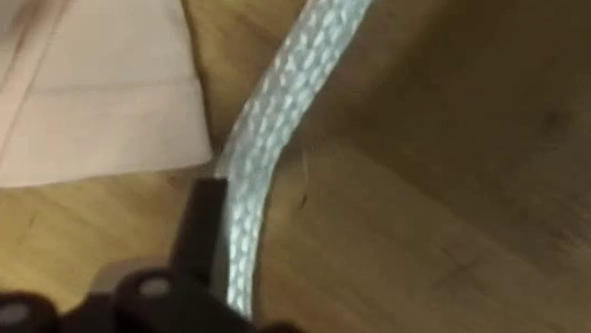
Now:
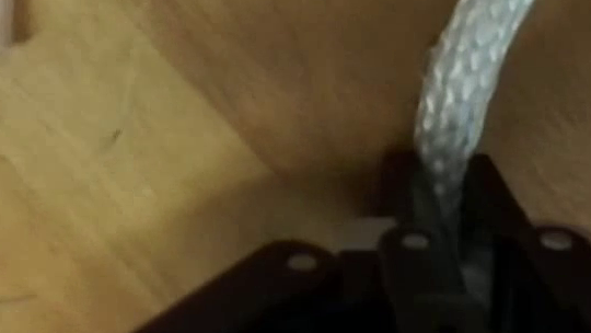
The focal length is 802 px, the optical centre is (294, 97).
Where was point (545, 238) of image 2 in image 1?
on the gripper
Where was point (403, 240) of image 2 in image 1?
on the gripper
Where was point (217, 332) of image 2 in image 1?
on the gripper
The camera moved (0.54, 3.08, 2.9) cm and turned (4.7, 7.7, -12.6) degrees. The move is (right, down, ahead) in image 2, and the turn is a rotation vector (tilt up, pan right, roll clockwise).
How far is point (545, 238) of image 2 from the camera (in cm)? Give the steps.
Match in image 1: it moves with the camera, so can't triangulate
Depth by eye ≈ 12.9 cm
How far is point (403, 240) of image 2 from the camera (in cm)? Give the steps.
Match in image 1: it moves with the camera, so can't triangulate
Depth by eye ≈ 12.7 cm
